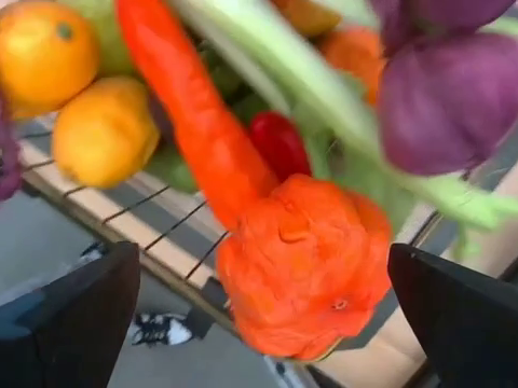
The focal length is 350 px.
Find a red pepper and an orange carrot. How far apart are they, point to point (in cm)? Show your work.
Red pepper: pixel (274, 135), depth ≈ 17.4 cm
Orange carrot: pixel (233, 174), depth ≈ 16.2 cm
Gap across the image ≈ 2.8 cm
Depth gap = 17.4 − 16.2 = 1.2 cm
Straight-line distance = √(gap across the image² + depth gap²) = √(2.8² + 1.2²) = 3.0 cm
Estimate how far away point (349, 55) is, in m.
0.203
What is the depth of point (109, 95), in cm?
18.8
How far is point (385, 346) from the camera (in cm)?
29.1
